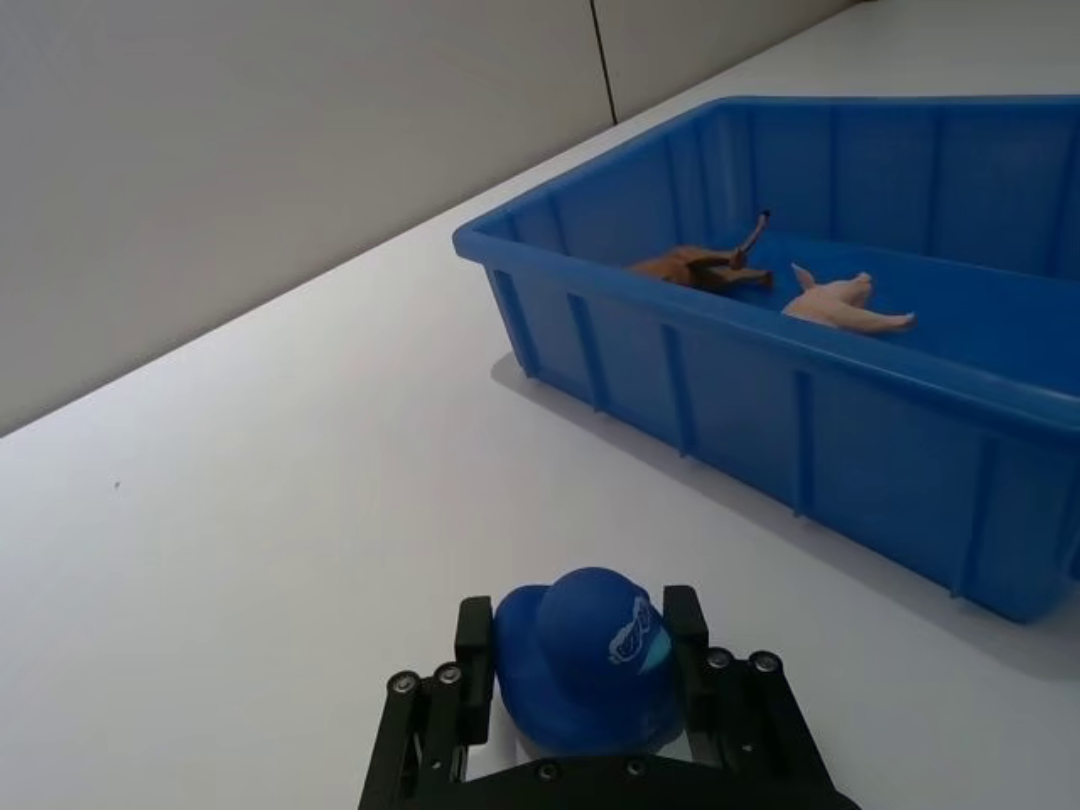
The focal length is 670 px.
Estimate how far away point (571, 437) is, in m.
0.27
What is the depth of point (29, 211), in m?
0.38
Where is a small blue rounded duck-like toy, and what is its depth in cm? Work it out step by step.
Position in the image: (583, 645)
Edges: (499, 677), (671, 651)
Apparent size = sqrt((671 - 499)**2 + (677 - 651)**2) = 174 px
Actual size ~ 4.1 cm
Distance from the camera = focal length * actual size / apparent size = 670 * 4.1 / 174 = 15.8 cm
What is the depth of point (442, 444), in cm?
28.9
